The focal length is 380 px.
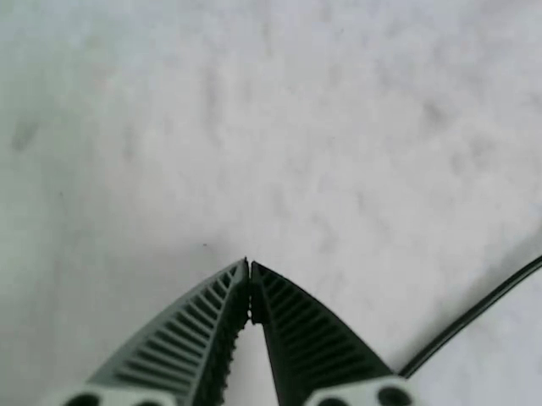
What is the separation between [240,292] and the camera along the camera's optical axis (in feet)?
0.370

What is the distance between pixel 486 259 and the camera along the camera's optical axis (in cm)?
14.0

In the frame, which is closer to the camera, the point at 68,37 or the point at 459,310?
the point at 459,310

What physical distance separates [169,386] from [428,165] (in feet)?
0.388

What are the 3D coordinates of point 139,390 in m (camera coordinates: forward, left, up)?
(0.075, 0.026, -0.036)

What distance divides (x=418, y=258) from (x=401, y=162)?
3.7 centimetres

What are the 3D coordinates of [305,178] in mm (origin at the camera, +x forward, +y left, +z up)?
(149, -13, 10)

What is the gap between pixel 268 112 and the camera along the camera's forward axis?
0.155 meters

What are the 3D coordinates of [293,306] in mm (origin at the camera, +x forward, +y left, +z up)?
(103, -6, -28)

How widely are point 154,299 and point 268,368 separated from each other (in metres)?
0.049

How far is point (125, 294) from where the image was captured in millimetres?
145

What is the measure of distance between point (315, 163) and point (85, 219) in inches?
3.65

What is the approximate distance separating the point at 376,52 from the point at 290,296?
106mm

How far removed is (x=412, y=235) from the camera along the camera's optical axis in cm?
14.3

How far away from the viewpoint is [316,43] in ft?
0.518

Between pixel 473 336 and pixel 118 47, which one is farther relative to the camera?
pixel 118 47

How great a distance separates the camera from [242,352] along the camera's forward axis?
0.139 metres

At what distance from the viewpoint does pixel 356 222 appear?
0.476 ft

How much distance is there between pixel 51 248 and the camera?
0.150 m

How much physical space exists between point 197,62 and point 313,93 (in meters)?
0.050
